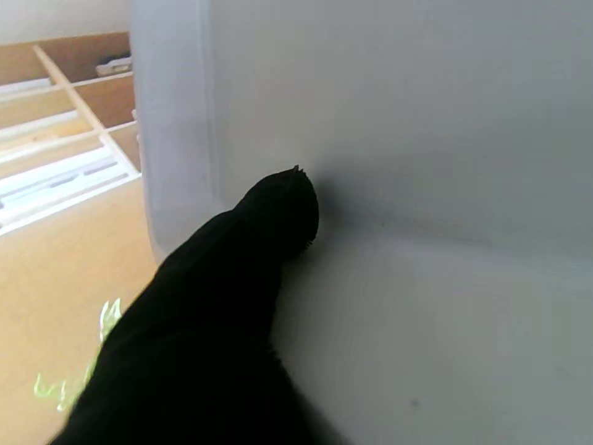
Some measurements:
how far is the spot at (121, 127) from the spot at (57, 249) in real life The vector from the spot at (57, 249) to the spot at (121, 127) has a length of 0.105 metres.
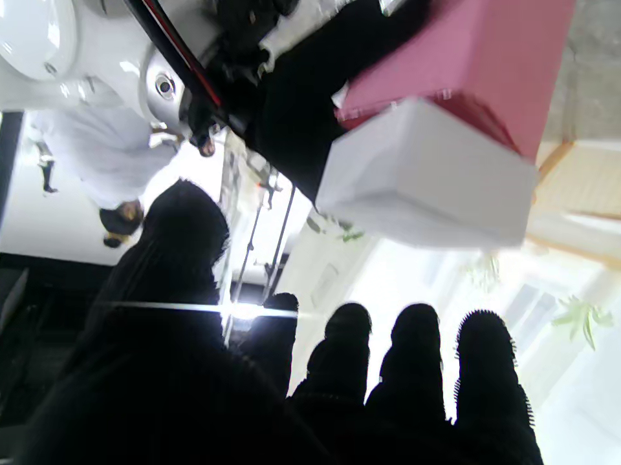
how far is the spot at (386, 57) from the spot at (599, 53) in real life The vector from the spot at (599, 53) to the spot at (386, 57) has a length of 0.305 metres.
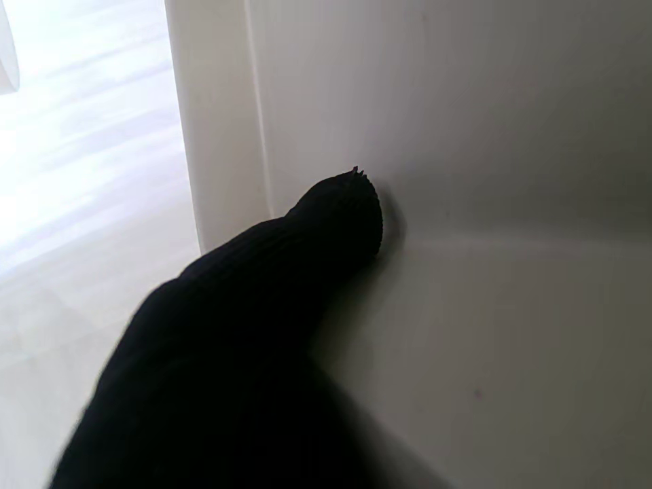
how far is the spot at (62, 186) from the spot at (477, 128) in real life The vector from the spot at (477, 128) to the spot at (62, 186) has a length of 0.350 metres.
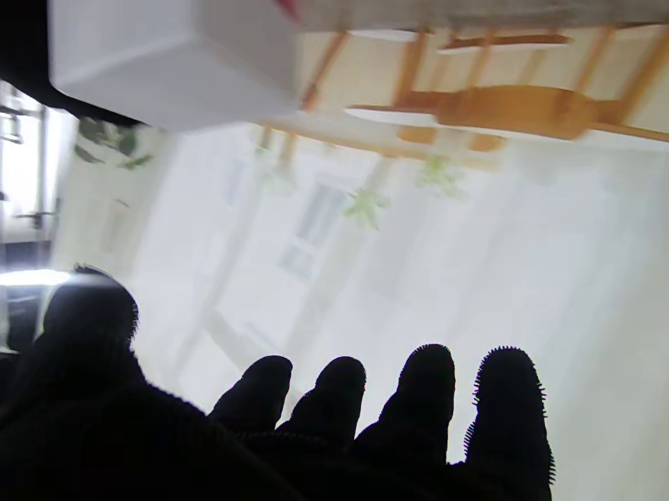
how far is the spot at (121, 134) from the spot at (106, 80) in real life The vector from the spot at (106, 80) to the spot at (121, 134) has a length of 1.017 metres.
